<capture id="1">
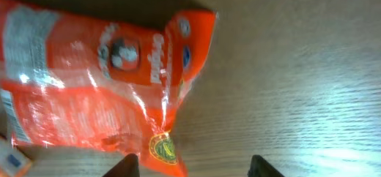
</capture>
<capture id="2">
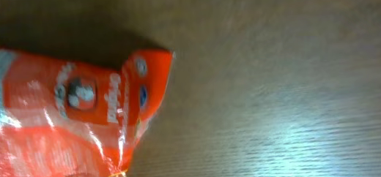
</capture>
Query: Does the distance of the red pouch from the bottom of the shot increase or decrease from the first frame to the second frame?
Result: decrease
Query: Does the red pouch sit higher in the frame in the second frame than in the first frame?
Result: no
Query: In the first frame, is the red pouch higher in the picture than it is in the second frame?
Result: yes
